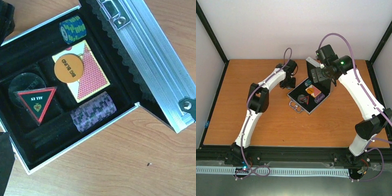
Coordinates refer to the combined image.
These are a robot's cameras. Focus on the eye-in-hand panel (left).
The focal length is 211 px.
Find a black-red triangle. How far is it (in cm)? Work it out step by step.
Position in the image: (37, 99)
Endpoints: (26, 109), (55, 87)
Size in pixels = sqrt((55 - 26)^2 + (109 - 87)^2) = 36 px
Real size ≈ 5.8 cm
Depth = focal length * real size / size in pixels = 211 * 5.8 / 36 = 34.0 cm
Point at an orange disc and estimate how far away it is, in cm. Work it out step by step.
Position in the image: (68, 68)
Endpoints: (69, 53), (69, 83)
Size in pixels = 83 - 53 = 30 px
Real size ≈ 5.0 cm
Depth = focal length * real size / size in pixels = 211 * 5.0 / 30 = 35.2 cm
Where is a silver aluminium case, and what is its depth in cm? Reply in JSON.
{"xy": [148, 43], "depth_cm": 15.5}
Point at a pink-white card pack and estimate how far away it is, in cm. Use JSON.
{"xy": [92, 75], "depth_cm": 36.1}
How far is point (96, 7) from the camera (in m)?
0.318
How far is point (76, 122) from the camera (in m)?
0.327
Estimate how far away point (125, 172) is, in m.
0.369
